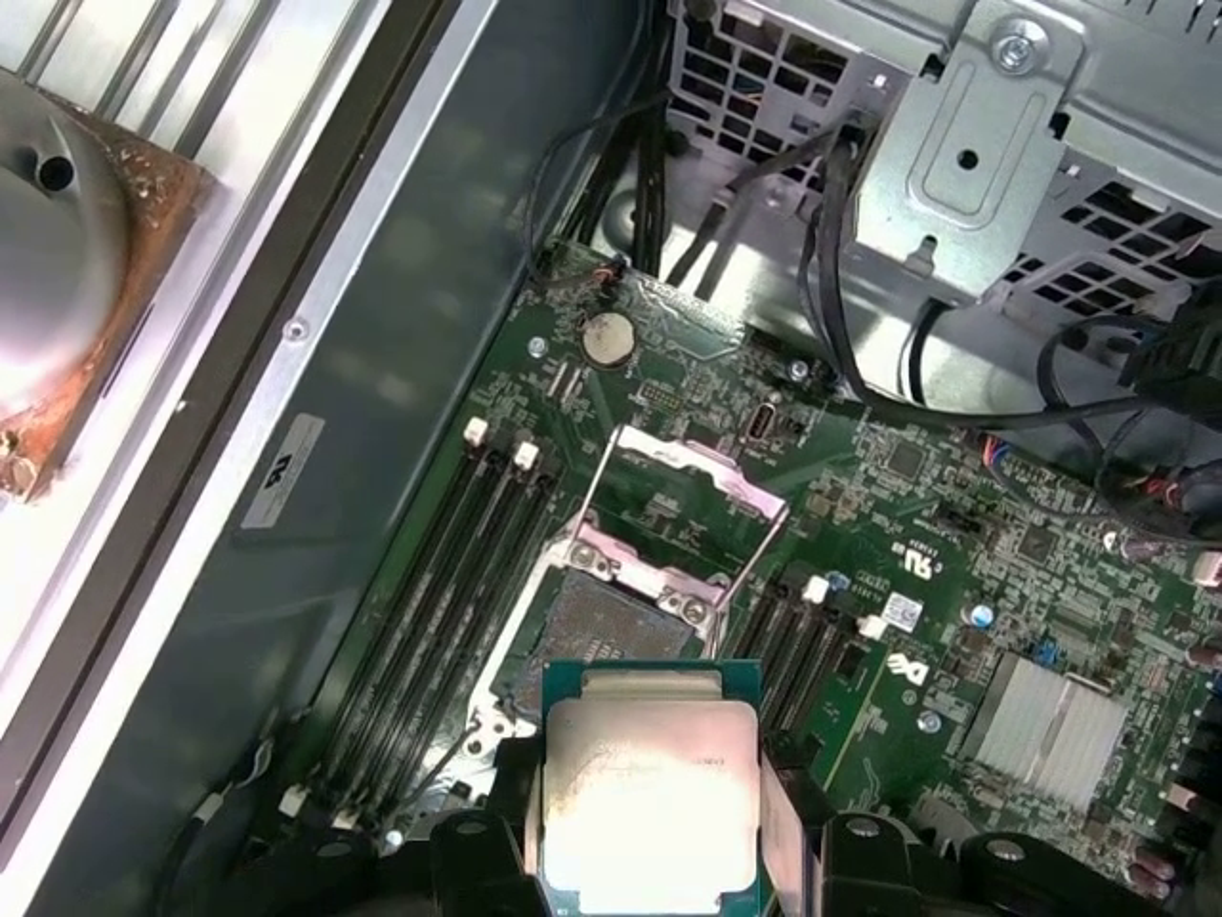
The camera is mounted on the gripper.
Estimate the finned silver heatsink @ (1045, 730)'s real width, not how big it looks in the image. Give it in centimetres. roughly 4.7 centimetres
What's the depth to the finned silver heatsink @ (1045, 730), in centimetres? roughly 27.0 centimetres
